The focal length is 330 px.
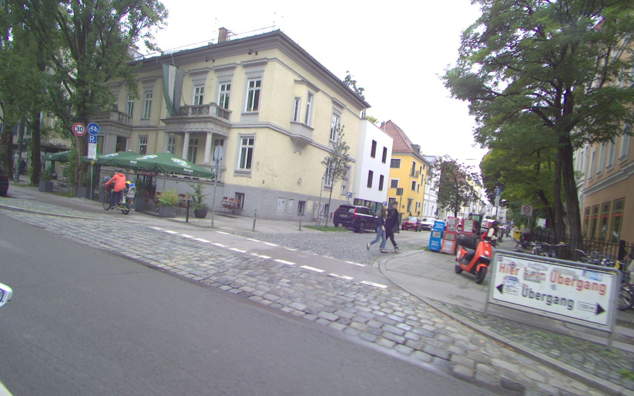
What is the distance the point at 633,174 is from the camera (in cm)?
1590

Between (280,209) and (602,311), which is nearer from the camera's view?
(602,311)

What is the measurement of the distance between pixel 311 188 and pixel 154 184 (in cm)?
1262

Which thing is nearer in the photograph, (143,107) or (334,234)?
(334,234)

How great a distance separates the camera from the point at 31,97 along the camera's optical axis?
19.0m

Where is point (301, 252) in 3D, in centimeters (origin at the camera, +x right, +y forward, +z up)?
(-47, 930, -127)

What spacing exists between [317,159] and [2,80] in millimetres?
19005

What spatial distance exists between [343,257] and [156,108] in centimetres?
2399

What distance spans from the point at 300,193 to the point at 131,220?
1384 centimetres

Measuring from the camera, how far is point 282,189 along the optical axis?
869 inches

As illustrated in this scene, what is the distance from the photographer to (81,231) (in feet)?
27.7

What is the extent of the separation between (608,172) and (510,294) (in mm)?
23154

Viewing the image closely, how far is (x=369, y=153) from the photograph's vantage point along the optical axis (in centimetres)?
3376

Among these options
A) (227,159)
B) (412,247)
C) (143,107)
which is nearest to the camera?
(412,247)

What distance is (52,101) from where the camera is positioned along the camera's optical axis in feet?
58.6

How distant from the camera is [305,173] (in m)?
24.2

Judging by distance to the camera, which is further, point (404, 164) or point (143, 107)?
point (404, 164)

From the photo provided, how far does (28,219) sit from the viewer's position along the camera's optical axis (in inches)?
370

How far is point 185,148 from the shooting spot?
2189cm

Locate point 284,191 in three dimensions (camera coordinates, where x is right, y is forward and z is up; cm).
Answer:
(-231, 2215, 99)

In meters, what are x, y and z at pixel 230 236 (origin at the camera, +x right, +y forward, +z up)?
(-2.87, 10.63, -0.92)

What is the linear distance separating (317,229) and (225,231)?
6.79 meters

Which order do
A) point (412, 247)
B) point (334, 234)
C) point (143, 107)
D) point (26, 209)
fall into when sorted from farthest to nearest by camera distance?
point (143, 107)
point (334, 234)
point (412, 247)
point (26, 209)
